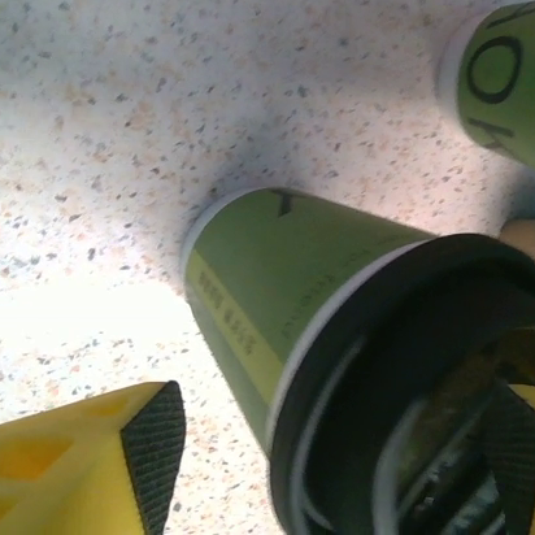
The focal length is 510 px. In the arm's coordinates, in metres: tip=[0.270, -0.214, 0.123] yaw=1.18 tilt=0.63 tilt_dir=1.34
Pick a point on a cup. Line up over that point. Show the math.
Cup: pixel (290, 288)
Going straight down, the gripper lands at: (315, 388)
Error right in the picture ~ 0.010 m, ignoring height (the point only appears left of the landing spot because of the viewpoint)
Error up in the picture ~ 0.006 m
Picture right, in the arm's axes = (cos(yaw), sin(yaw)) = (cos(1.18), sin(1.18)) = (0.381, 0.925)
Picture up, in the arm's axes = (-sin(yaw), cos(yaw)) = (-0.925, 0.381)
Move = error right * picture right + error up * picture up = 0.010 * (0.381, 0.925) + 0.006 * (-0.925, 0.381) = (-0.002, 0.012) m
Goal = tip + move = (0.270, -0.214) + (-0.002, 0.012) = (0.268, -0.202) m
Length of the move = sqrt((-0.002)**2 + 0.012**2) = 0.012 m
Lined up to begin with (within 0.02 m)? 0.012 < 0.02, so yes
